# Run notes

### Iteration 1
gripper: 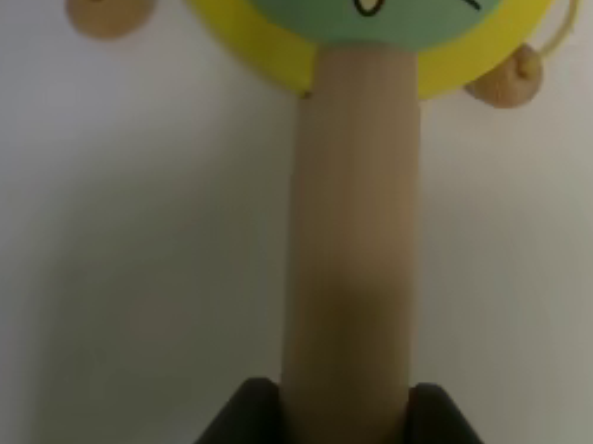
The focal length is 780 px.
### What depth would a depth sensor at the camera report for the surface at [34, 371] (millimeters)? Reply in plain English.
Close to 117 mm.

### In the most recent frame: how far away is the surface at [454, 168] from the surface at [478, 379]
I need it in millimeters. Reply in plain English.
Best guess: 35 mm.


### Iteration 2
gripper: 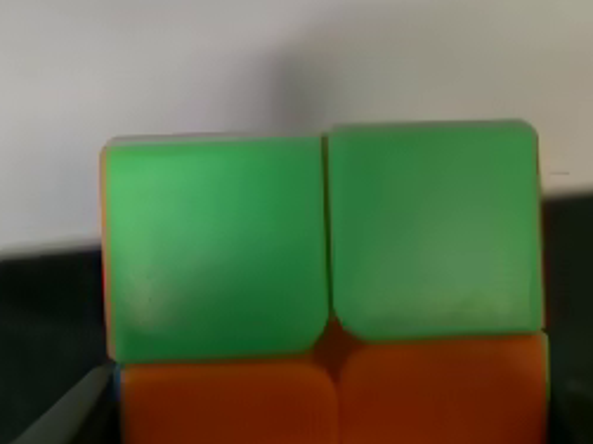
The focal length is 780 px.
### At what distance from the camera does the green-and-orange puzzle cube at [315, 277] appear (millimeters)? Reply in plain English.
I'd estimate 83 mm.

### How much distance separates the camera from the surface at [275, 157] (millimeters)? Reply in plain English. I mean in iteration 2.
Somewhere near 83 mm.

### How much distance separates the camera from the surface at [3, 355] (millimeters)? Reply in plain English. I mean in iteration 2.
The camera is 281 mm from the surface at [3, 355].

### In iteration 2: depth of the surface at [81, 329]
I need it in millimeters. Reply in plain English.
Depth: 285 mm.

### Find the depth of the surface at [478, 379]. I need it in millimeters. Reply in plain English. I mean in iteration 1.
I'd estimate 128 mm.

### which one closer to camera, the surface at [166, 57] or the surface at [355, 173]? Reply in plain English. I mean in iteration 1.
The closer one is the surface at [355, 173].

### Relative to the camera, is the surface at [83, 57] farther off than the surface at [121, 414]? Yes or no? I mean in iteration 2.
yes

